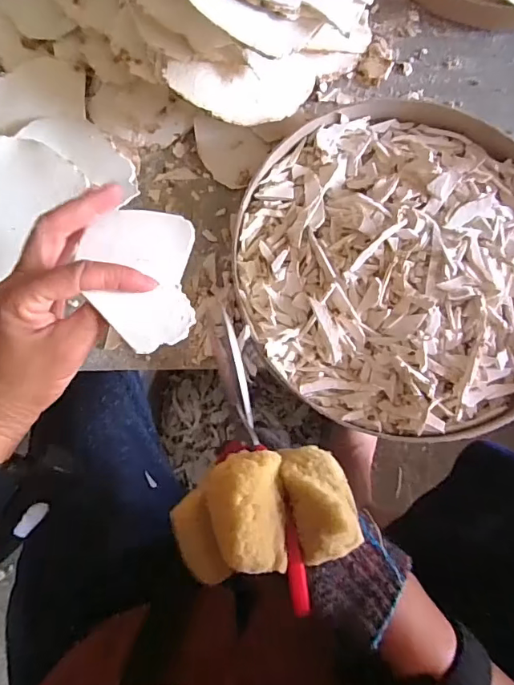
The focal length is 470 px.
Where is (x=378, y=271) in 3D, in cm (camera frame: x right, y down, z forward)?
(10.5, -6.2, 39.3)

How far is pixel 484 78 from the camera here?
0.46 meters

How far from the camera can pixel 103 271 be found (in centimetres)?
27.8

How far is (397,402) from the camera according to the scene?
1.273 feet

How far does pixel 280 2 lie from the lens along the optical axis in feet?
1.12

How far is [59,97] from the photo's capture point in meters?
0.44

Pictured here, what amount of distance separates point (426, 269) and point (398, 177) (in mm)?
94

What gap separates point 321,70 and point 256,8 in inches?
4.83

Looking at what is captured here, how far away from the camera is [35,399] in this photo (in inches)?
11.28

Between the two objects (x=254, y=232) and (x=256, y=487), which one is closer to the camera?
(x=256, y=487)

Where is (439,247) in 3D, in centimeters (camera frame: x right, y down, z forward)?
(15.6, -8.2, 38.4)

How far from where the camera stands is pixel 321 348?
401 mm

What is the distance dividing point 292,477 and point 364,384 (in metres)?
0.15

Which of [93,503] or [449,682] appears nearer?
[449,682]

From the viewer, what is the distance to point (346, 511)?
257mm

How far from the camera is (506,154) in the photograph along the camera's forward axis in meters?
0.42

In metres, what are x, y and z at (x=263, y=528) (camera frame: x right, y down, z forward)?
(0.004, 0.093, 0.254)

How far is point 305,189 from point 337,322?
129mm

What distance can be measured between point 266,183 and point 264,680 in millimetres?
374

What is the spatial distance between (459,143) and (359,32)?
0.15 metres

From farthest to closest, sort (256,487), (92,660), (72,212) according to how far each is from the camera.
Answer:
(92,660), (72,212), (256,487)

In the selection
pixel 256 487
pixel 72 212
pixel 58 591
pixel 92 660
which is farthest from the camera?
pixel 58 591

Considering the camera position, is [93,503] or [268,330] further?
[93,503]
